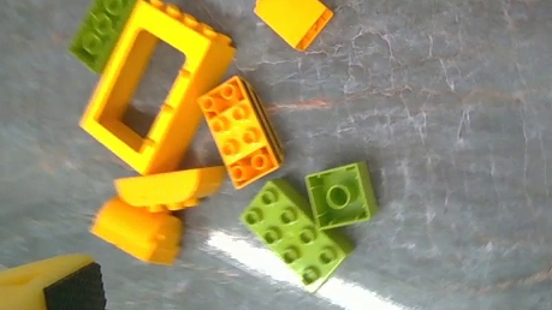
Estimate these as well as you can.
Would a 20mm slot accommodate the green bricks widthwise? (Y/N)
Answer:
N.
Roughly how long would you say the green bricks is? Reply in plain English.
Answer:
Around 64mm long.
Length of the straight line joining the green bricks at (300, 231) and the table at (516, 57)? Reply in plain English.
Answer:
It comes to 156mm.
